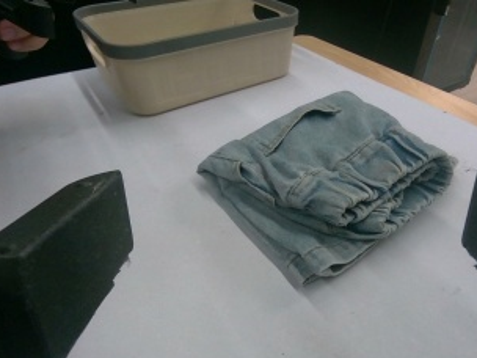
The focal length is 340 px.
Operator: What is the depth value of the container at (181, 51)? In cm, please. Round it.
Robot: 39 cm.
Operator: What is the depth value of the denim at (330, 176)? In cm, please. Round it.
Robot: 27 cm.
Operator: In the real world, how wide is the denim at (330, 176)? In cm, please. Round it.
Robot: 17 cm.
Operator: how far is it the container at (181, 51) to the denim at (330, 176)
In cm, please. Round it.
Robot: 25 cm.
